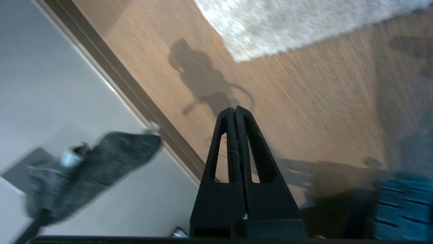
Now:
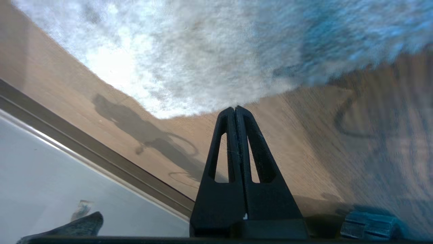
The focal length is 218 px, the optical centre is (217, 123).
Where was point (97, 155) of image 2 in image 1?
[146, 109]
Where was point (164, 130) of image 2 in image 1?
[231, 81]
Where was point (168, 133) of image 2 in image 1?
[232, 85]
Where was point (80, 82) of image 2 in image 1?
[171, 26]
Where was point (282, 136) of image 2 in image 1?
[352, 83]
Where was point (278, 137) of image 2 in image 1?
[347, 85]
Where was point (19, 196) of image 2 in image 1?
[81, 124]
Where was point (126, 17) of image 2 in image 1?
out of view
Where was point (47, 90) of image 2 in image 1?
[130, 36]
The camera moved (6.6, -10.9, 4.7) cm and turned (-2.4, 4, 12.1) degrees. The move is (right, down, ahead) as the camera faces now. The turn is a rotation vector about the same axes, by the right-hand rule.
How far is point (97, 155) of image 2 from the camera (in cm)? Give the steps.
In image 1: (146, 109)
Lens distortion: small
Corrected for the turn = (146, 109) rotated by (2.4, -4, -12.1) degrees = (126, 117)
Disparity in y = 117 - 155 = -38 px
Pixels from centre = 117 - 123 = -6 px
Depth = (focal length · move down - pixels from centre · move ahead) / disparity = (218 · (-10.9) - (-6) · 4.7) / (-38) = (-2376.2 - (-28.2)) / (-38) = -2348 / (-38) = 61.8 cm
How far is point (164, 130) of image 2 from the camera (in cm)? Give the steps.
In image 1: (231, 81)
Lens distortion: small
Corrected for the turn = (231, 81) rotated by (2.4, -4, -12.1) degrees = (206, 71)
Disparity in y = 71 - 130 = -59 px
Pixels from centre = 71 - 123 = -52 px
Depth = (focal length · move down - pixels from centre · move ahead) / disparity = (218 · (-10.9) - (-52) · 4.7) / (-59) = (-2376.2 - (-244.4)) / (-59) = -2131.8 / (-59) = 36.1 cm
